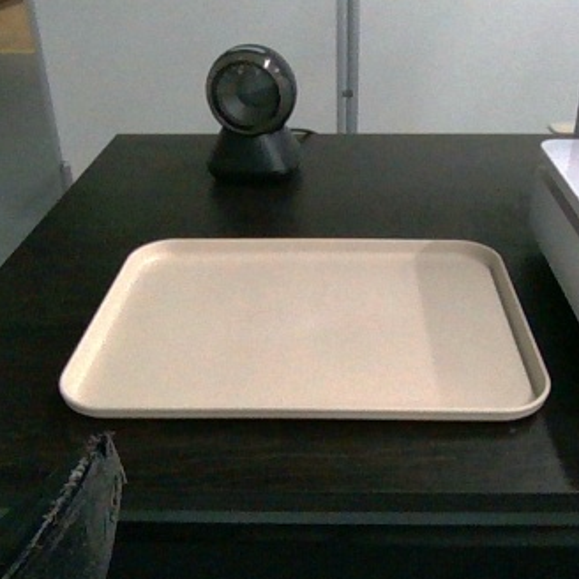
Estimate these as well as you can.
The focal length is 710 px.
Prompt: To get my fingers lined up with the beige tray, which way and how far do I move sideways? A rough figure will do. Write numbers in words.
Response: four inches to the left

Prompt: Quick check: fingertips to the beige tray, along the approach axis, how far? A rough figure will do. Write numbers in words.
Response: fourteen inches

